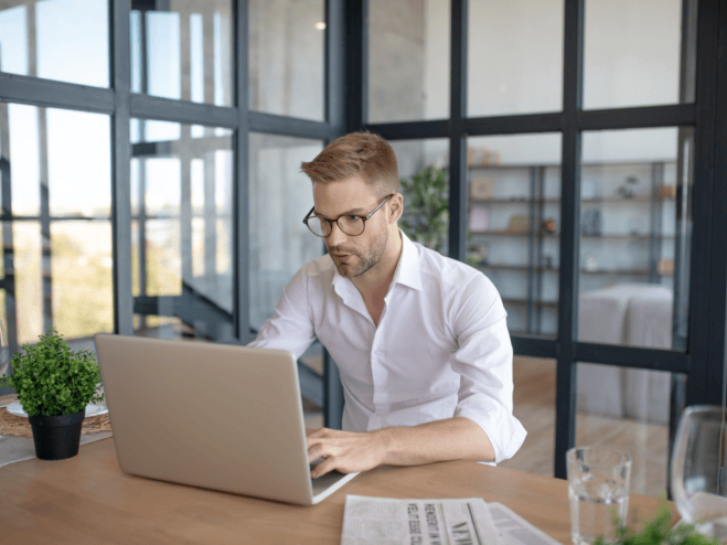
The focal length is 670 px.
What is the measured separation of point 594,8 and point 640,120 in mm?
473

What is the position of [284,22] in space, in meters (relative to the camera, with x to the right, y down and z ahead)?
(-0.34, -1.08, 2.89)

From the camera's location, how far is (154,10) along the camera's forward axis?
2.36m

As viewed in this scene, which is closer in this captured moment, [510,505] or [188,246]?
[510,505]

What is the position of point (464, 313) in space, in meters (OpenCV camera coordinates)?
(0.27, 0.11, 1.75)

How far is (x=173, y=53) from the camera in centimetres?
243

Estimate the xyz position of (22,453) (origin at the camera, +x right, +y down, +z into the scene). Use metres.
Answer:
(-0.69, 0.37, 1.35)

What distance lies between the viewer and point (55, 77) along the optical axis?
81.3 inches

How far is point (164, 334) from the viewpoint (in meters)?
2.54

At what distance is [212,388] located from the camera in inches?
42.6

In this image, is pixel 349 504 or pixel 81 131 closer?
pixel 349 504

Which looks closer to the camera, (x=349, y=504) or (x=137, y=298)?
(x=349, y=504)

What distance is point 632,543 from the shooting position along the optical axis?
0.68 meters

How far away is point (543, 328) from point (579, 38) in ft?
3.76

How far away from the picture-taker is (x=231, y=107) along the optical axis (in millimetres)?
2631

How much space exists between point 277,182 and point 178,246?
565 millimetres

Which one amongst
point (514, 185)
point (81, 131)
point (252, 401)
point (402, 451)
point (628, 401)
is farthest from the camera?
point (514, 185)

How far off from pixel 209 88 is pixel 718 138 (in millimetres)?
1850

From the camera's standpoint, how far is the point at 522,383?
2583 millimetres

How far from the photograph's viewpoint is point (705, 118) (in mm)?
2329

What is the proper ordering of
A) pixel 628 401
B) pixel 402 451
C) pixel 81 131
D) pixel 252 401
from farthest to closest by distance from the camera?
pixel 628 401 → pixel 81 131 → pixel 402 451 → pixel 252 401

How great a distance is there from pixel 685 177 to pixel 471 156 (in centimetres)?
86

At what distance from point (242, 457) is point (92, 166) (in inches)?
57.3
